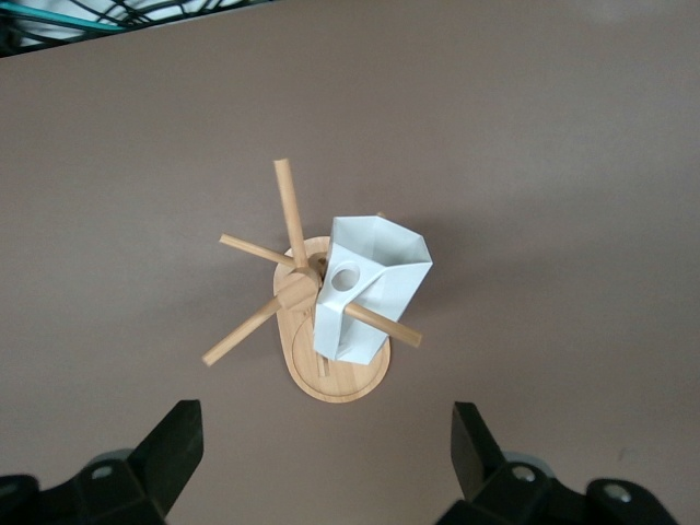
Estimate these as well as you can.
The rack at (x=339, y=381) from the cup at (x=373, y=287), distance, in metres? Roughly 0.287 metres.
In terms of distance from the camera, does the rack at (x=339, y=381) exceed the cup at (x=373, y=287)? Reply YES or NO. YES.
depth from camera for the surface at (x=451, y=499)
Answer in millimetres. Roughly 582 millimetres.
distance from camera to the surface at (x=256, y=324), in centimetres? Roughly 30.3 centimetres.
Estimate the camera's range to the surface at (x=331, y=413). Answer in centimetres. Roughly 56.7 centimetres.
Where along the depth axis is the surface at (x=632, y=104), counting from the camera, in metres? Roughly 0.543 metres.
